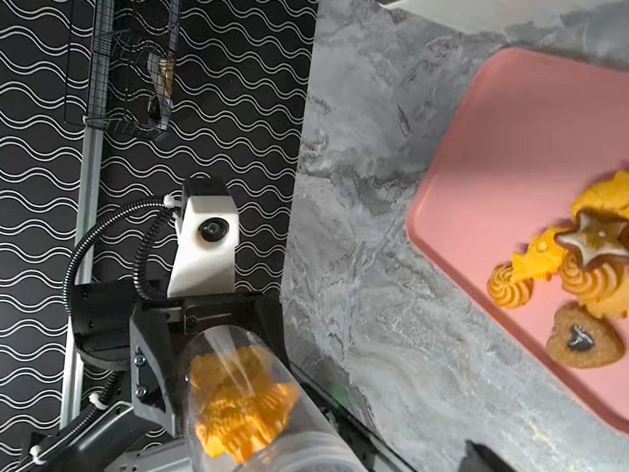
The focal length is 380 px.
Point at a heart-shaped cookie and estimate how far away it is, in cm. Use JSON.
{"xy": [584, 343], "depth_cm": 31.2}
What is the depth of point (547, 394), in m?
0.35
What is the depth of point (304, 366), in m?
0.72
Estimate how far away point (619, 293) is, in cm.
29.1
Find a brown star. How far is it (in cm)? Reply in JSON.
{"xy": [595, 241], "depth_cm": 28.7}
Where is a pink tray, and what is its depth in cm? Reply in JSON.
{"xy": [557, 122], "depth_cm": 35.2}
